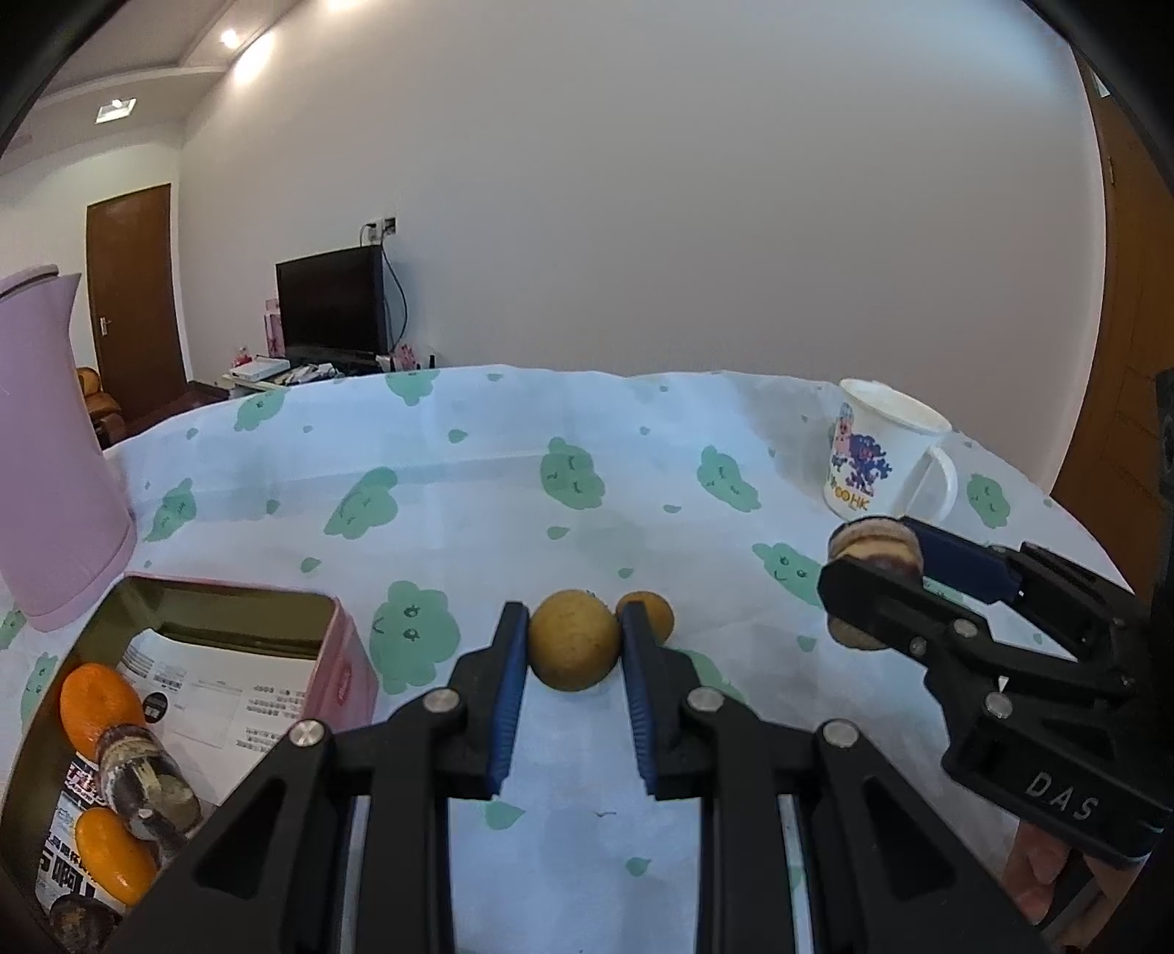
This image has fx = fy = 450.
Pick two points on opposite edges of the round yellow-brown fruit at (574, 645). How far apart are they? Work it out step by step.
Actual size: about 2.7 cm
Opposite edges: (574, 589), (574, 692)
Apparent size = 692 - 589 = 103 px
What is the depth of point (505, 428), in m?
0.326
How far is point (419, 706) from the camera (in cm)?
7.5
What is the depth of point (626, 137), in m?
0.958
